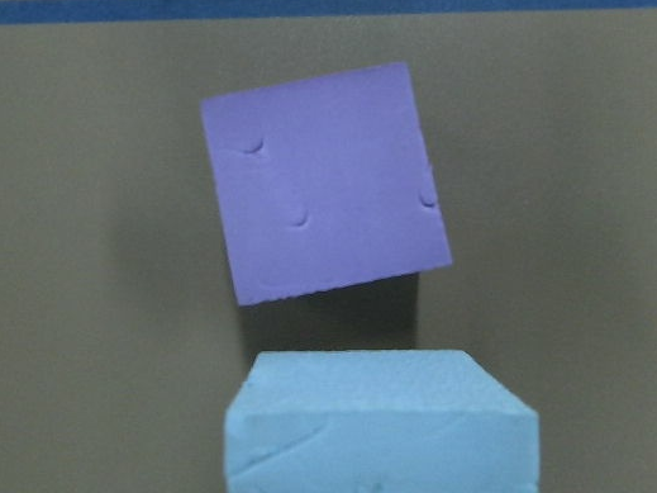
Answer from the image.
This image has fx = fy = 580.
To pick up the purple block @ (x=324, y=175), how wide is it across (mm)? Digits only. 60
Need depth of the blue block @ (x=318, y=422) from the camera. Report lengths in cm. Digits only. 11.0
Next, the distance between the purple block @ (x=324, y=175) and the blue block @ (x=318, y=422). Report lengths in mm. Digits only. 72
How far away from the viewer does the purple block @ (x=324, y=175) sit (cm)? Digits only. 16.5
